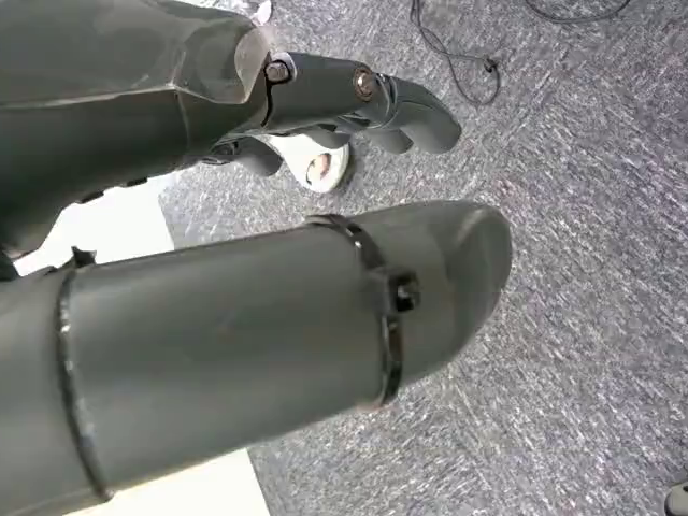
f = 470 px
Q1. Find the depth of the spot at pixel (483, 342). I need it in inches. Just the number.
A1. 28

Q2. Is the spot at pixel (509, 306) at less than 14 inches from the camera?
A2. No.

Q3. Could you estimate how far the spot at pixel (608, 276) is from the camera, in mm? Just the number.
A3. 578

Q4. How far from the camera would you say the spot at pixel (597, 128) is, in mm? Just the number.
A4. 589

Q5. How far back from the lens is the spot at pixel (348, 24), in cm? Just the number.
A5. 95

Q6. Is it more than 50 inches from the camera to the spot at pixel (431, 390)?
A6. No.

